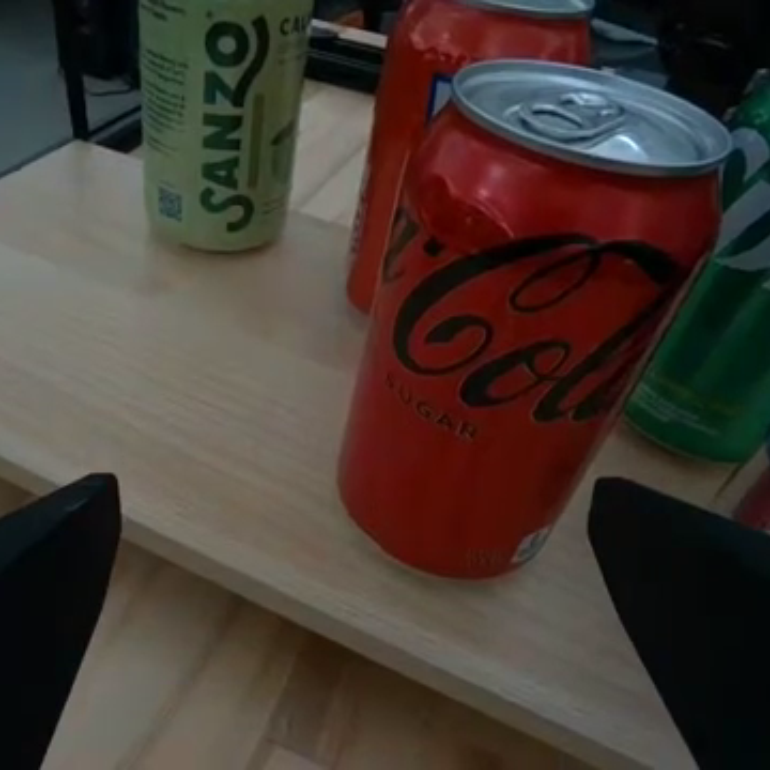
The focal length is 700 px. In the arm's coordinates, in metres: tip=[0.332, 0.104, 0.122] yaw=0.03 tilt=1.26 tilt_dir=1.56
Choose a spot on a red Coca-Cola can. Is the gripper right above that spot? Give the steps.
Red Coca-Cola can: at (510, 321)
Where the gripper would land: (303, 753)
Offset right in the image ≈ 0.029 m
Offset up in the image ≈ 0.039 m
Image right, in the arm's axes = (cos(yaw), sin(yaw)) = (cos(0.03), sin(0.03)) = (1.000, 0.030)
Image up, in the arm's axes = (-sin(yaw), cos(yaw)) = (-0.030, 1.000)
Move = offset right × image right + offset up × image up = 0.029 × (1.000, 0.030) + 0.039 × (-0.030, 1.000) = (0.028, 0.040) m
Target = tip + move = (0.332, 0.104) + (0.028, 0.040) = (0.360, 0.144) m
Distance to move = √(0.028² + 0.040²) = 0.049 m
Lined up (within 0.02 m)? 0.049 ≥ 0.02, so no
